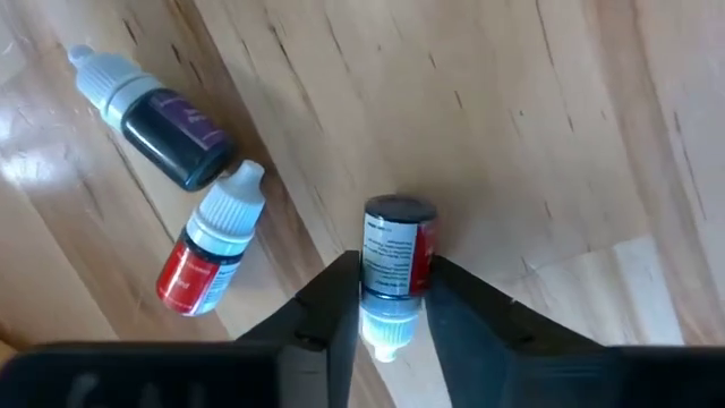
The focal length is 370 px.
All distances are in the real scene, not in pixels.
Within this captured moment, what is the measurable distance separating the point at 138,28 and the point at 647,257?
14.6 centimetres

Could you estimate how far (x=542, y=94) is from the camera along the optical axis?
8.6 cm

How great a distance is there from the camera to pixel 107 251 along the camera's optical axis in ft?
0.39

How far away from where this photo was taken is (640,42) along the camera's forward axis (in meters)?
0.08

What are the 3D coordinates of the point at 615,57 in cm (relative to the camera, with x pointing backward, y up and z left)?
(-8.2, 3.4, -5.7)

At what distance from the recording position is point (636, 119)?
8.5 cm

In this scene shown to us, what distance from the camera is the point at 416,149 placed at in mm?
94

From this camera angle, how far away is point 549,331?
62 mm

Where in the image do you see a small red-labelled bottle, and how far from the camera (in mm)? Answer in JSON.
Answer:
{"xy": [395, 255], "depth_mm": 86}

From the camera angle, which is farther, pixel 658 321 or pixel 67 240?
pixel 67 240

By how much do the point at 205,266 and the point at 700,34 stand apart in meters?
0.13

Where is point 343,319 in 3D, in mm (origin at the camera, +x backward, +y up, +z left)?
(-67, -20, 4)

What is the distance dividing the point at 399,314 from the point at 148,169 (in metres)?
0.08

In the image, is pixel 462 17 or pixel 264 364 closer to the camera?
pixel 264 364

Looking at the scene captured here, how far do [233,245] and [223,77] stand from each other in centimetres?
4.5

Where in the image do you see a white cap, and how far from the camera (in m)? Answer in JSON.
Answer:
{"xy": [233, 204], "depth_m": 0.093}

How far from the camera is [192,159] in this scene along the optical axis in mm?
92

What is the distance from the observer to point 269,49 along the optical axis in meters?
0.09
